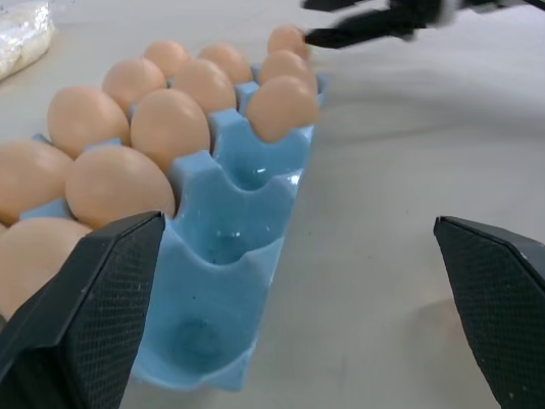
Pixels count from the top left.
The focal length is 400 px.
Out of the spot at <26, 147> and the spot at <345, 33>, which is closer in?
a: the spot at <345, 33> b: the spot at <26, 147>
b: the spot at <26, 147>
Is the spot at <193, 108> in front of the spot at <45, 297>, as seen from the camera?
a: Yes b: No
b: No
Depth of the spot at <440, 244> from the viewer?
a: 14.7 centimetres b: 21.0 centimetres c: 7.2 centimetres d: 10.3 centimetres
d: 10.3 centimetres
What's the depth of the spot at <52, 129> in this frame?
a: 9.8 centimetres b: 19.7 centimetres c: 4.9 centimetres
b: 19.7 centimetres
